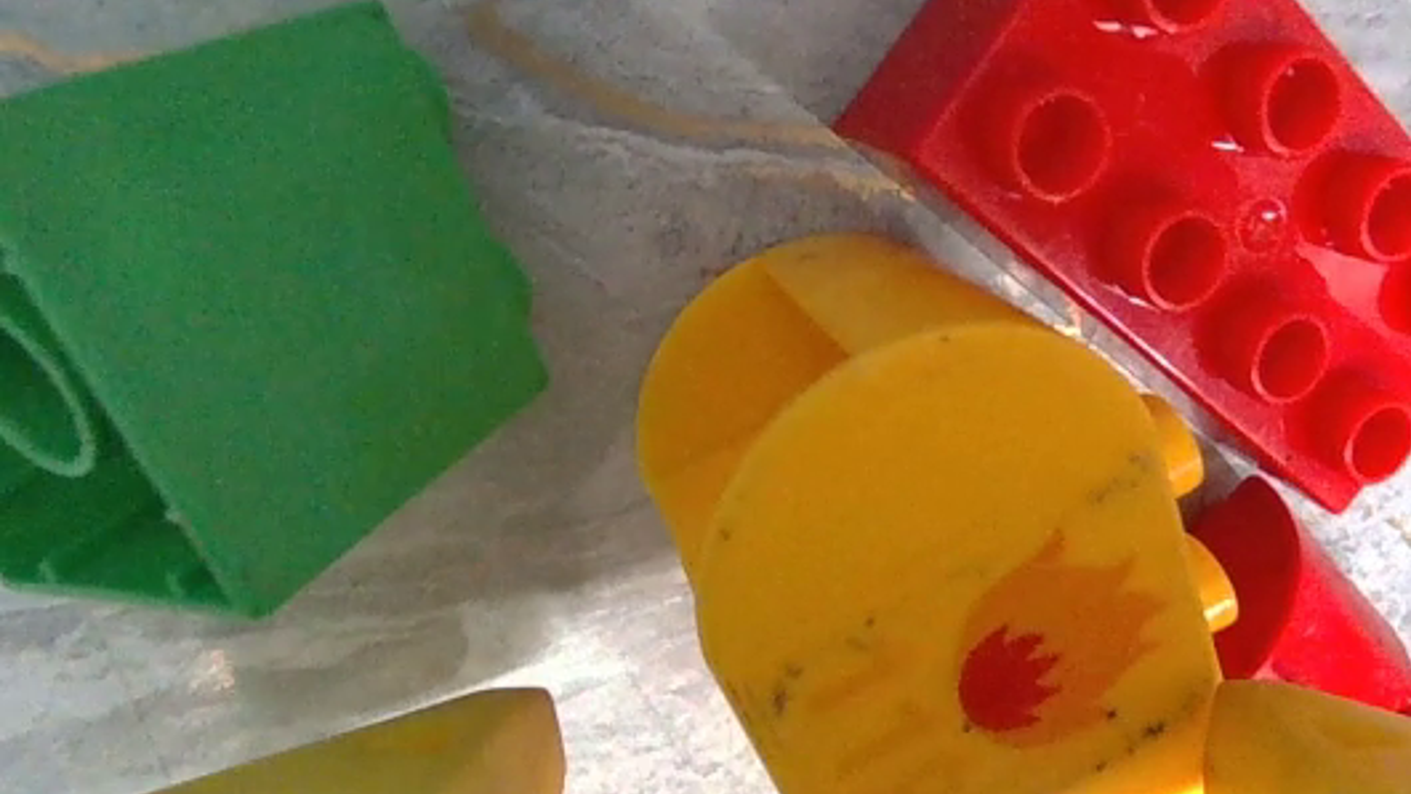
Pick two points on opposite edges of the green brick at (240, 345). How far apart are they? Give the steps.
Physical size ≈ 3.2 cm
Opposite edges: (164, 57), (304, 583)
Size in pixels = √((304 - 164)² + (583 - 57)²) = 544 px
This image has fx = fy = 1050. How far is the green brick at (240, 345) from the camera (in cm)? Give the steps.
Distance = focal length × physical size / size in pixels = 1050 × 3.2 / 544 = 6.2 cm
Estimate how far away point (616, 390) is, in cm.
9.8
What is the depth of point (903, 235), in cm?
10.3
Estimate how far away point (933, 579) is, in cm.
7.7
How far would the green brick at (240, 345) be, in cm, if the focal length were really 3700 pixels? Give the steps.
Distance = focal length × physical size / size in pixels = 3700 × 3.2 / 544 = 21.8 cm
